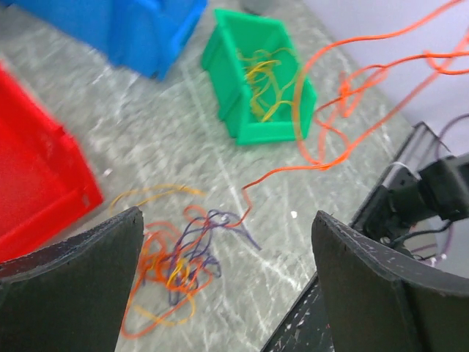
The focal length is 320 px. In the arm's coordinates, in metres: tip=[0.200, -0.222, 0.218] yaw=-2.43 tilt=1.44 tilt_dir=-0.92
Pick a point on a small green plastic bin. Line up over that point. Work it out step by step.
Small green plastic bin: pixel (246, 33)
Where the gripper would land: (139, 291)
Gap right in the image ≈ 0.078 m
Gap up in the image ≈ 0.357 m
Image right, in the arm's axes = (cos(yaw), sin(yaw)) = (cos(-2.43), sin(-2.43)) = (-0.757, -0.653)
Image up, in the arm's axes = (-sin(yaw), cos(yaw)) = (0.653, -0.757)
Move = gap right × image right + gap up × image up = 0.078 × (-0.757, -0.653) + 0.357 × (0.653, -0.757) = (0.174, -0.321) m
New position = tip + move = (0.200, -0.222) + (0.174, -0.321) = (0.374, -0.543) m
Distance to move = √(0.174² + (-0.321)²) = 0.365 m
Already lined up (within 0.02 m)? 0.365 ≥ 0.02, so no
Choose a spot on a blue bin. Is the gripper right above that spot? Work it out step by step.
Blue bin: pixel (138, 31)
Where the gripper would land: (139, 291)
Gap right in the image ≈ -0.063 m
Gap up in the image ≈ 0.258 m
Image right, in the arm's axes = (cos(yaw), sin(yaw)) = (cos(-2.43), sin(-2.43)) = (-0.757, -0.653)
Image up, in the arm's axes = (-sin(yaw), cos(yaw)) = (0.653, -0.757)
Move = gap right × image right + gap up × image up = -0.063 × (-0.757, -0.653) + 0.258 × (0.653, -0.757) = (0.216, -0.154) m
New position = tip + move = (0.200, -0.222) + (0.216, -0.154) = (0.416, -0.376) m
Distance to move = √(0.216² + (-0.154)²) = 0.265 m
Lined up (within 0.02 m)? 0.265 ≥ 0.02, so no
